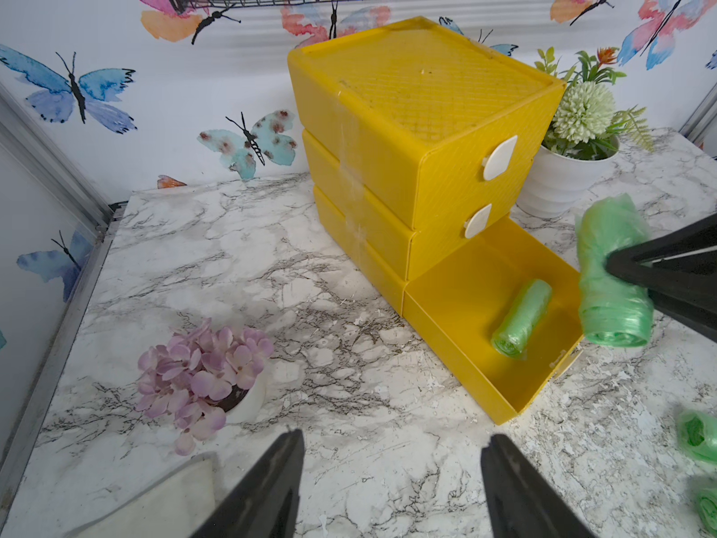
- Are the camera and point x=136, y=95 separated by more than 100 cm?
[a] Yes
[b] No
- b
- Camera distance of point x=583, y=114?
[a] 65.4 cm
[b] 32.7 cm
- b
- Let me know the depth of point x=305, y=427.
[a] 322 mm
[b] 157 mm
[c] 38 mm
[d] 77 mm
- a
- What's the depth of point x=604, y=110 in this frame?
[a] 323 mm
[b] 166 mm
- a
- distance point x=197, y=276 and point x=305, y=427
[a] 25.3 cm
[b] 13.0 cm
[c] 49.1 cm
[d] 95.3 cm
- a
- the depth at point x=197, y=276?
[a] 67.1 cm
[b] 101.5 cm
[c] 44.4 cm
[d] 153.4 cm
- c
